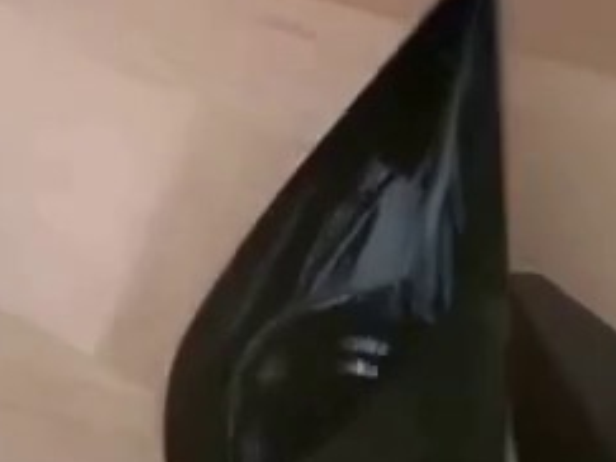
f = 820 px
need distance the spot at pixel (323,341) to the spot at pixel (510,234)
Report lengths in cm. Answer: 3.3 cm
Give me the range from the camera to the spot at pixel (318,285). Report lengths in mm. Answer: 127 mm
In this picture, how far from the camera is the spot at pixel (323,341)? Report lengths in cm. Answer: 12.7 cm
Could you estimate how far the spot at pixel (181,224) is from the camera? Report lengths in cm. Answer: 14.1 cm
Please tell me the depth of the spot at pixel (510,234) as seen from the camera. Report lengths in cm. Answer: 12.4 cm
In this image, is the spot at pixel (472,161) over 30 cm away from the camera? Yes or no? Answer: No
